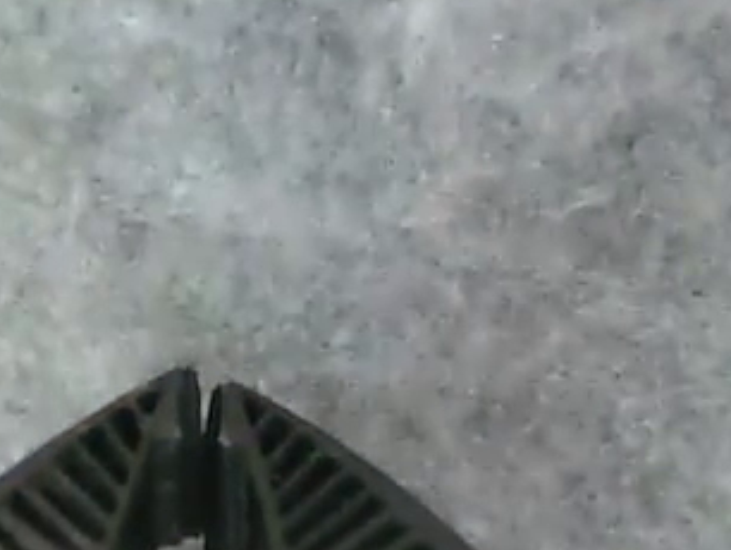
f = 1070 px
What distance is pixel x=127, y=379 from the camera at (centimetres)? 13.4
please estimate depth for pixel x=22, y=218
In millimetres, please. 133
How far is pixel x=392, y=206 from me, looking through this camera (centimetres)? 14.1
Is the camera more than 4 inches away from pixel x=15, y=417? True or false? True
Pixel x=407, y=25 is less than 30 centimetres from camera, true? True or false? True
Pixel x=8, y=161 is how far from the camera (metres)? 0.133
